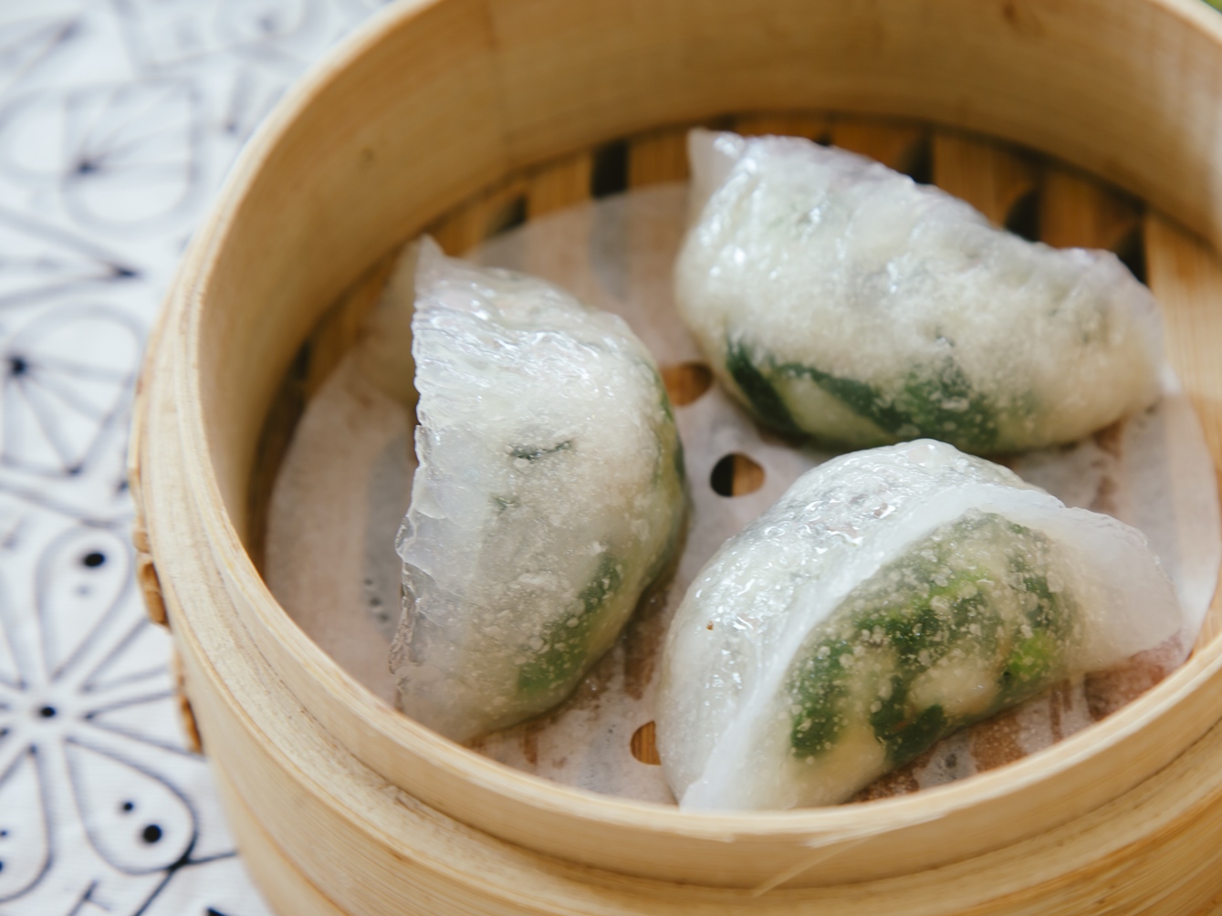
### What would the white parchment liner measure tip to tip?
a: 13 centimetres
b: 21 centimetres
a

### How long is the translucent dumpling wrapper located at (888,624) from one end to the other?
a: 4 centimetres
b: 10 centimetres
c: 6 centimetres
c

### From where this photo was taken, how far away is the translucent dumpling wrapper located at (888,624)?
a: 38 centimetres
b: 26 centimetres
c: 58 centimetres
b

